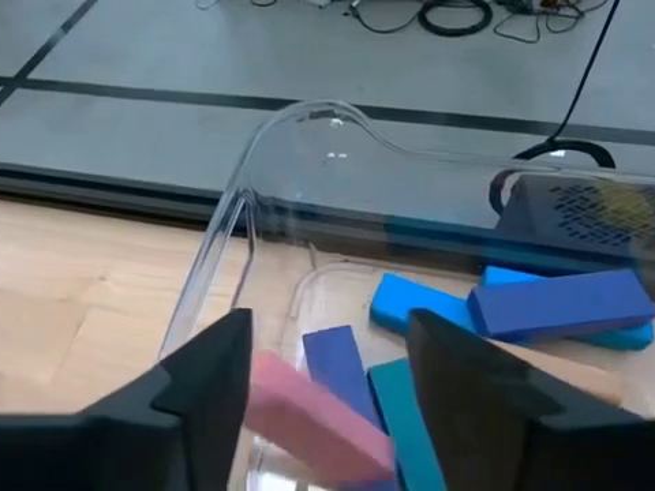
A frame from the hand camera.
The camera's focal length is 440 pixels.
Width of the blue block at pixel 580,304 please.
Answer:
0.028 meters
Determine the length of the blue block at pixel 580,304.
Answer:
0.078 meters
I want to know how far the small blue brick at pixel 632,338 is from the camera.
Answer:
0.205 meters
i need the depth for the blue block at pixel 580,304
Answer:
0.201 meters
